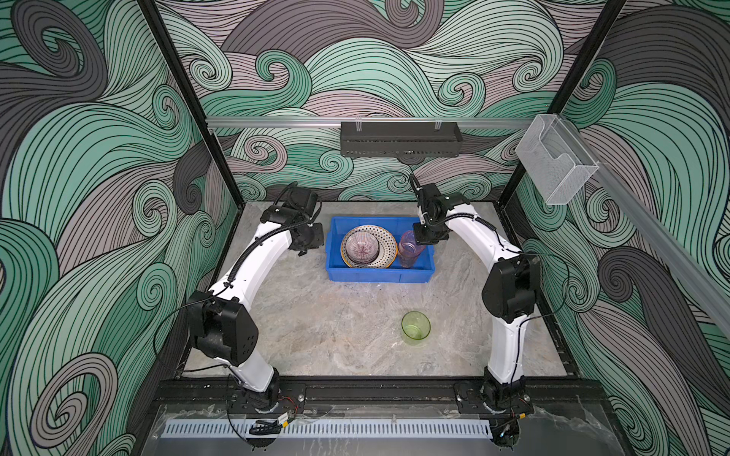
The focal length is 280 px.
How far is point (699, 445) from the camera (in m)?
0.554
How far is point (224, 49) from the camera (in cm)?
80.9
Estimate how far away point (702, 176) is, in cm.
54.8
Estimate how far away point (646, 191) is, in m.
0.653
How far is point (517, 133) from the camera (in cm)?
102.2
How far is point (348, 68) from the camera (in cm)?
85.2
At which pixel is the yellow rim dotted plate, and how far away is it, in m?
(388, 243), 1.037 m
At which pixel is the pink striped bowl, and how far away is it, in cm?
(362, 246), 98.7 cm
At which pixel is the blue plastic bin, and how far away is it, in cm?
(341, 270), 96.8 cm
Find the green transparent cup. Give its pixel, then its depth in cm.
(416, 325), 87.1 cm
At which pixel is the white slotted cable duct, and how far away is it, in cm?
(170, 428), 71.0 cm
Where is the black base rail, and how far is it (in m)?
(173, 396), 0.763 m
